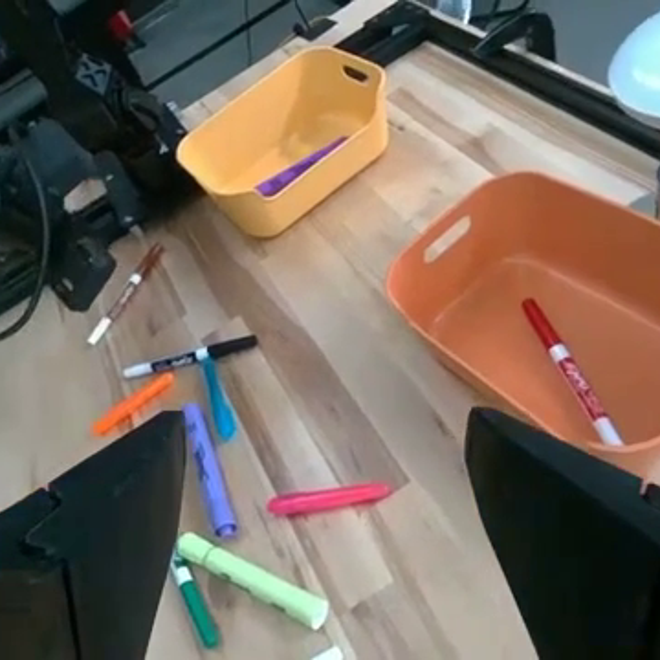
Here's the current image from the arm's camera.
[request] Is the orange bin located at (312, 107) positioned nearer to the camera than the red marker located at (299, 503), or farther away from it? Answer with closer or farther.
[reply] farther
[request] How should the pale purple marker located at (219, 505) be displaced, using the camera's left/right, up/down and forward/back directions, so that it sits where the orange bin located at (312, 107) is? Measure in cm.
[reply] right by 8.2, up by 38.2, forward by 24.0
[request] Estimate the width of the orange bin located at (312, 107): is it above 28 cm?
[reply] No.
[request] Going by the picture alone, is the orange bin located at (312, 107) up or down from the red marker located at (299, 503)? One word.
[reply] up
